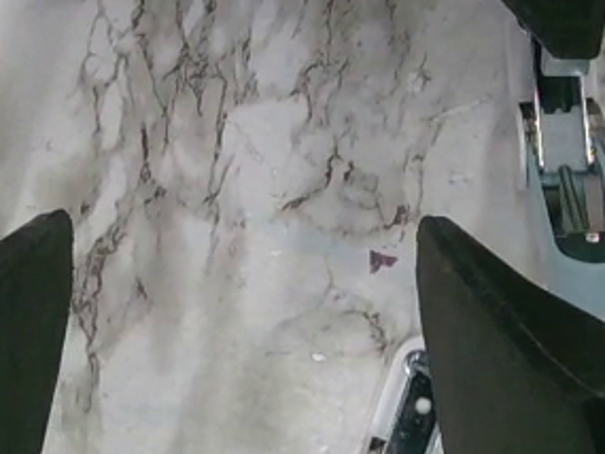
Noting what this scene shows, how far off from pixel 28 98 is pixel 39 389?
0.653 ft

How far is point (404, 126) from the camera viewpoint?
28.2cm

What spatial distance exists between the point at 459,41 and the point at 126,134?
12.3 cm

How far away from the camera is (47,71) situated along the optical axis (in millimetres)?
304

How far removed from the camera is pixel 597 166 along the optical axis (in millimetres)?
243

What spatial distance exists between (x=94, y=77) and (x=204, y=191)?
0.06 m

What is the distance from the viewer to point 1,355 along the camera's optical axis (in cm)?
11.1

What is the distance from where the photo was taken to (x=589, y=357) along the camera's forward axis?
0.09 m

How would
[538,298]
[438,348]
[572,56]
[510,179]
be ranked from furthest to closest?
[510,179] → [572,56] → [438,348] → [538,298]

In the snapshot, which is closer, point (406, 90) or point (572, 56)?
point (572, 56)

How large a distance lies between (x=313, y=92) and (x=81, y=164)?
0.293 ft

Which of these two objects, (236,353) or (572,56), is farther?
(236,353)

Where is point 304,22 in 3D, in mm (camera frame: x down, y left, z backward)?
(-72, -1, -286)

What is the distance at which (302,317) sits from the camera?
29.1 centimetres

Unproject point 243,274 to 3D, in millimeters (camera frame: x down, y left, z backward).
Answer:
(16, 21, -294)

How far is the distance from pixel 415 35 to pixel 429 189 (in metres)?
0.05

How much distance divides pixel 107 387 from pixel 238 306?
0.06 m

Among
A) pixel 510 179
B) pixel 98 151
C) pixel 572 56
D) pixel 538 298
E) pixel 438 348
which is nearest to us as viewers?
pixel 538 298

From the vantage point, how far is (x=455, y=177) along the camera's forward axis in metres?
0.28

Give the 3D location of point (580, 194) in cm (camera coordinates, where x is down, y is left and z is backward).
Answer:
(-0.9, -7.7, -23.3)

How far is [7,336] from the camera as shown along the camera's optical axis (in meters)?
0.11

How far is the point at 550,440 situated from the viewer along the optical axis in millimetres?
81

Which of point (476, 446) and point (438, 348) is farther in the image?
point (438, 348)
